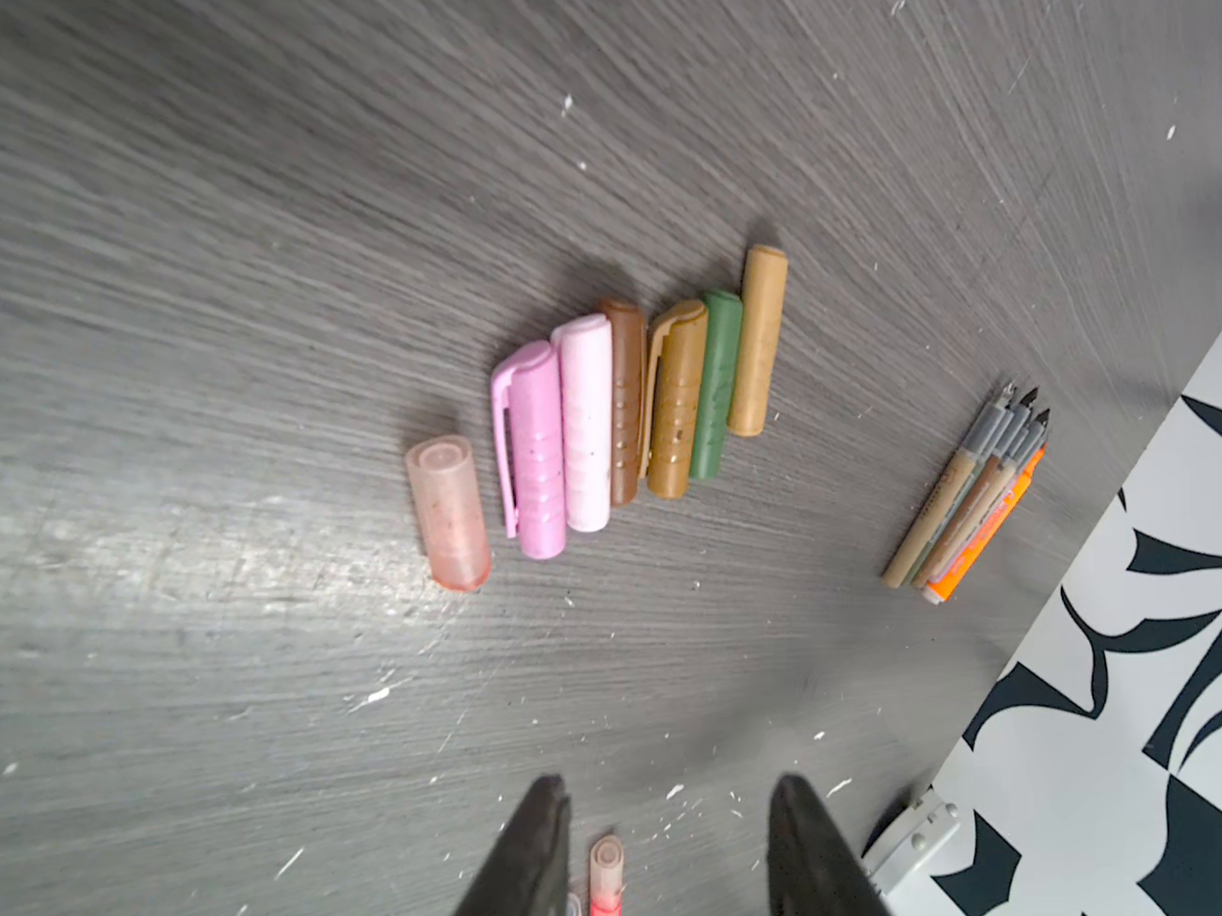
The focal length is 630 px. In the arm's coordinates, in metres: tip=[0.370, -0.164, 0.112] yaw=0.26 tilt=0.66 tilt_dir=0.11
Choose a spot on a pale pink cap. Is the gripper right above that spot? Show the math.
Pale pink cap: pixel (444, 475)
Spot straight below the gripper: (438, 522)
Offset right in the picture ≈ 0.003 m
Offset up in the picture ≈ 0.012 m
Picture right, in the arm's axes = (cos(yaw), sin(yaw)) = (cos(0.26), sin(0.26)) = (0.966, 0.257)
Picture up, in the arm's axes = (-sin(yaw), cos(yaw)) = (-0.257, 0.966)
Move = offset right × picture right + offset up × picture up = 0.003 × (0.966, 0.257) + 0.012 × (-0.257, 0.966) = (0.000, 0.012) m
Goal = tip + move = (0.370, -0.164) + (0.000, 0.012) = (0.370, -0.152) m
Length of the move = √(0.000² + 0.012²) = 0.012 m
Lined up (within 0.02 m)? 0.012 < 0.02, so yes
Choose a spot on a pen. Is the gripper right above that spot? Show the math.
Pen: pixel (972, 448)
Spot straight below the gripper: (438, 522)
Offset right in the picture ≈ 0.286 m
Offset up in the picture ≈ -0.087 m (as if seen from straight overhead; perspective puts the point's pixel above the landing spot)
Picture right, in the arm's axes = (cos(yaw), sin(yaw)) = (cos(0.26), sin(0.26)) = (0.966, 0.257)
Picture up, in the arm's axes = (-sin(yaw), cos(yaw)) = (-0.257, 0.966)
Move = offset right × picture right + offset up × picture up = 0.286 × (0.966, 0.257) + (-0.087) × (-0.257, 0.966) = (0.299, -0.011) m
Goal = tip + move = (0.370, -0.164) + (0.299, -0.011) = (0.669, -0.175) m
Length of the move = √(0.299² + (-0.011)²) = 0.299 m
Lined up (within 0.02 m)? 0.299 ≥ 0.02, so no
